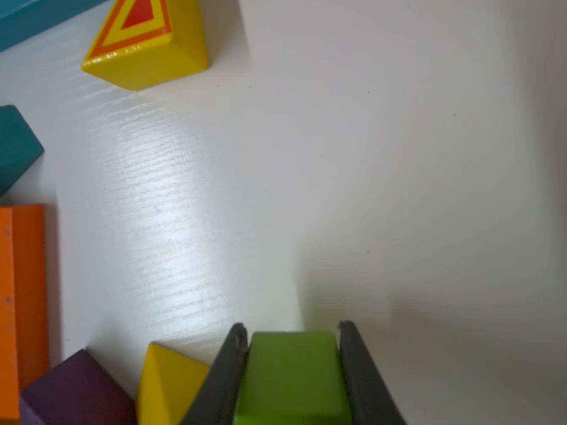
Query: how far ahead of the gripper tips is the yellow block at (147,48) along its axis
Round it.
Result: 5 centimeters
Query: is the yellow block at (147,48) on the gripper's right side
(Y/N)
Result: N
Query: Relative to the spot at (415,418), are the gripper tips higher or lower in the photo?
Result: higher
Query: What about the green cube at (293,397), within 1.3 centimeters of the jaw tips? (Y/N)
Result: N
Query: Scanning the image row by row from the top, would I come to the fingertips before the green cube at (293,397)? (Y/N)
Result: Y
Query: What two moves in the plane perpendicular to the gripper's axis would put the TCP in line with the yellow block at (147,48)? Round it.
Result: left by 5 centimeters and up by 8 centimeters
